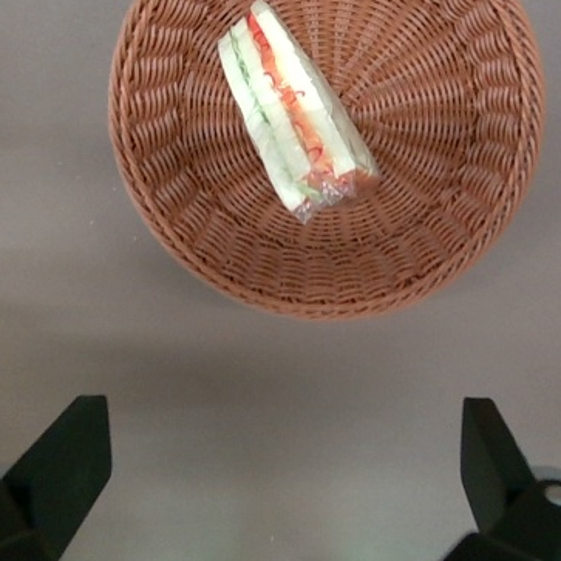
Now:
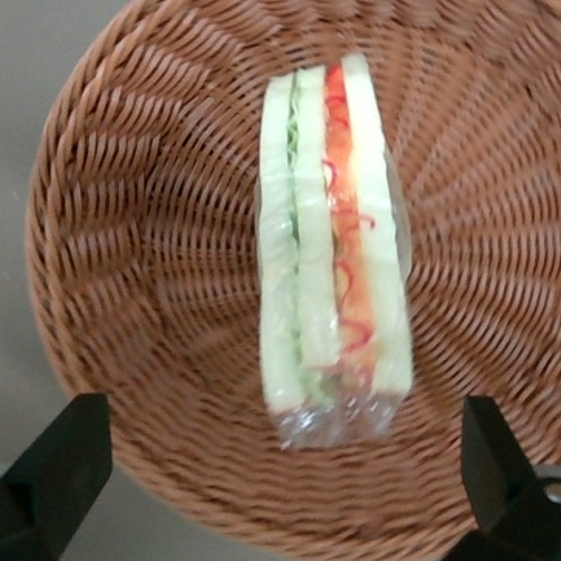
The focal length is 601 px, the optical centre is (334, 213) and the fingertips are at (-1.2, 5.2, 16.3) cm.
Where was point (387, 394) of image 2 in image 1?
[345, 174]
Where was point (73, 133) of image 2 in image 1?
[126, 130]
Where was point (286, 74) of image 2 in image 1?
[225, 34]
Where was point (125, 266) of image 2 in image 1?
[196, 195]
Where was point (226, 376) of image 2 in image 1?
[289, 233]
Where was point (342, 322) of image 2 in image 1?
[307, 151]
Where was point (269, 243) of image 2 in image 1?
[254, 131]
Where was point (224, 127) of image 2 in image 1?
[208, 84]
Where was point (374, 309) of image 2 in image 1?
[319, 135]
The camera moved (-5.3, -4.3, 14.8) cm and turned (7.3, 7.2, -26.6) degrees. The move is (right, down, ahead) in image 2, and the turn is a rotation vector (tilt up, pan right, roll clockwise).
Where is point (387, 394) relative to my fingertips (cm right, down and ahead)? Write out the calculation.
Match in image 1: (345, 174)
Lens distortion: small
Corrected for the turn = (345, 174) rotated by (-7.3, -7.2, 26.6) degrees = (271, 240)
Shift in y = 240 - 394 = -154 px
Pixels from centre = 240 - 213 = 27 px
Depth = (focal length * move down - pixels from centre * move ahead) / shift = (601 * (-4.3) - 27 * 14.8) / (-154) = (-2584.3 - 399.6) / (-154) = -2983.9 / (-154) = 19.4 cm
Right of the camera = (x - centre x) * depth / focal length = (387 - 334) * 19.4 / 601 = 1.7 cm
Down from the camera = (y - centre y) * depth / focal length = (394 - 213) * 19.4 / 601 = 5.8 cm
From the fingertips = (right, down, depth) - fingertips = (1.7, 5.8, 19.4) - (-1.2, 5.2, 16.3) = (2.9, 0.6, 3.1) cm
Between the fingers? no
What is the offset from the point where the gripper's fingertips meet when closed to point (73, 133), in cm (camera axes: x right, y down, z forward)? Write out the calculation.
Match in image 1: (126, 130)
Lens distortion: small
Corrected for the turn = (126, 130) rotated by (-7.3, -7.2, 26.6) degrees = (90, 98)
Shift in y = 98 - 133 = -35 px
Pixels from centre = 98 - 213 = -115 px
Depth = (focal length * move down - pixels from centre * move ahead) / shift = (601 * (-4.3) - (-115) * 14.8) / (-35) = (-2584.3 - (-1702)) / (-35) = -882.3 / (-35) = 25.2 cm
Right of the camera = (x - centre x) * depth / focal length = (73 - 334) * 25.2 / 601 = -10.9 cm
Down from the camera = (y - centre y) * depth / focal length = (133 - 213) * 25.2 / 601 = -3.4 cm
From the fingertips = (right, down, depth) - fingertips = (-10.9, -3.4, 25.2) - (-1.2, 5.2, 16.3) = (-9.7, -8.6, 8.9) cm
Between the fingers? no
